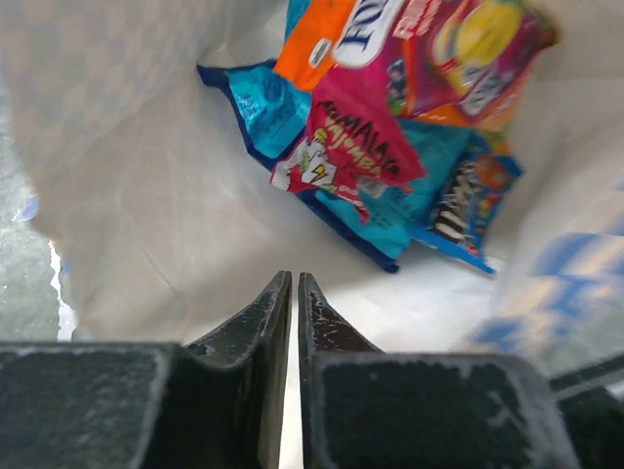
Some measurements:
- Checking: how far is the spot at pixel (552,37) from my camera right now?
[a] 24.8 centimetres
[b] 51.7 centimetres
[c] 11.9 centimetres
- a
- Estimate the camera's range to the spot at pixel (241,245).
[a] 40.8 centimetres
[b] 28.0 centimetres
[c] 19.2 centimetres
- b
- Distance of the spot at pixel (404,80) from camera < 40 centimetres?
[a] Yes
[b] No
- a
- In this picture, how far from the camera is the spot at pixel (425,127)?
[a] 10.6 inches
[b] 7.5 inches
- a
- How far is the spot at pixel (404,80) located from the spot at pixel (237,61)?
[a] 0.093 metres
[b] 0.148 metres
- b
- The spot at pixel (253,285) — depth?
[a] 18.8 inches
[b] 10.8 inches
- b
